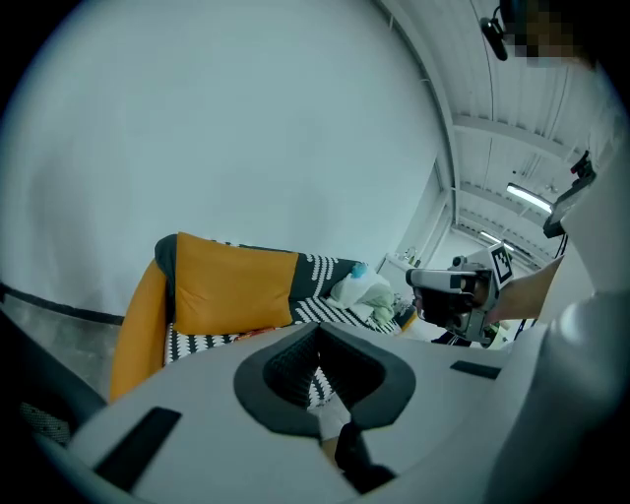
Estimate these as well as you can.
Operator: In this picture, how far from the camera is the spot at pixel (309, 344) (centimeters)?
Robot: 9.2 centimeters
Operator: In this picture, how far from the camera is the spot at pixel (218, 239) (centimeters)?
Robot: 61.1 centimeters
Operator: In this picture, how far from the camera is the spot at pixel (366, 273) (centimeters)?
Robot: 113.1 centimeters
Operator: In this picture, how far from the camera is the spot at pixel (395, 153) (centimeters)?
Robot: 98.2 centimeters
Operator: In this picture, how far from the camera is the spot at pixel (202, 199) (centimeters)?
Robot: 51.6 centimeters
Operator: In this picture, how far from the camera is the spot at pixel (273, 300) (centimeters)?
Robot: 61.0 centimeters
